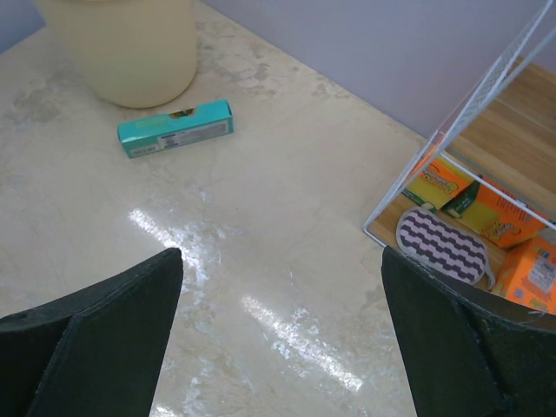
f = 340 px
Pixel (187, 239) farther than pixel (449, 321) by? Around 45.6 cm
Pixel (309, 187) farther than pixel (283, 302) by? Around 8.0 cm
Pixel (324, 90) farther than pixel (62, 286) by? Around 19.2 cm
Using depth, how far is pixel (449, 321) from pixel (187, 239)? Around 49.7 cm
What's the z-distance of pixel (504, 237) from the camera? Around 55.4 cm
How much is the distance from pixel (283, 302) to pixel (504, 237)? Around 37.5 cm
